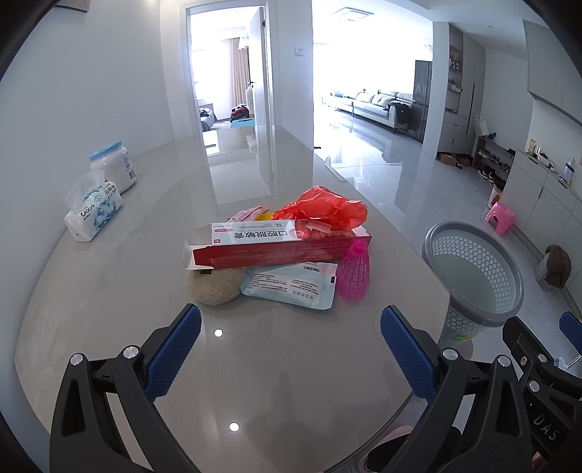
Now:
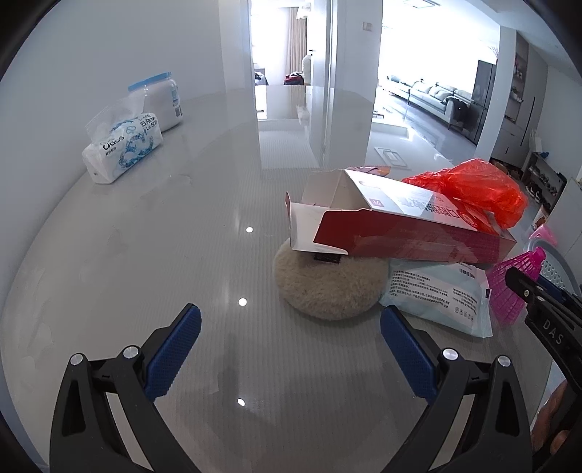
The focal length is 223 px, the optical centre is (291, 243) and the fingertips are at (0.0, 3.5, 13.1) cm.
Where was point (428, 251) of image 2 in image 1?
[273, 259]
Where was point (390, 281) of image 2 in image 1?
[249, 280]
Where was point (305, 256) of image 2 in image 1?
[196, 272]
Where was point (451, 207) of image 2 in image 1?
[285, 229]
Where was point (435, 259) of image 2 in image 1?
[282, 263]
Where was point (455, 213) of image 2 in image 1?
[287, 232]
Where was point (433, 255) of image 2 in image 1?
[278, 260]
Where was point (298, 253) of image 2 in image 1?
[192, 271]
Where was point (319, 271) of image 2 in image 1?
[202, 279]
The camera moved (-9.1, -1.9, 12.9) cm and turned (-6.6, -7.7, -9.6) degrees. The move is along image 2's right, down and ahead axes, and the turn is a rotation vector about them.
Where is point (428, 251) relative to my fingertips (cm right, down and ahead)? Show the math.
Match in image 1: (273, 259)
Lens distortion: too large to triangulate
Estimated depth ~ 13.7 cm
Right of the camera ~ 9.7 cm
Down from the camera ~ 0.6 cm
From the fingertips = (right, down, depth) - fingertips = (9.7, 0.6, 13.7) - (0.0, 3.5, 13.1) = (9.7, -2.9, 0.6) cm
If I closed now, would that point be between the fingertips? no
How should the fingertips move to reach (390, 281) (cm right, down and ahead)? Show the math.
Match in image 1: (249, 280)
Lens distortion: too large to triangulate
Estimated depth ~ 14.8 cm
Right of the camera ~ 7.2 cm
Down from the camera ~ 2.7 cm
From the fingertips = (right, down, depth) - fingertips = (7.2, 2.7, 14.8) - (0.0, 3.5, 13.1) = (7.2, -0.8, 1.7) cm
If I closed now, would that point be between the fingertips? no
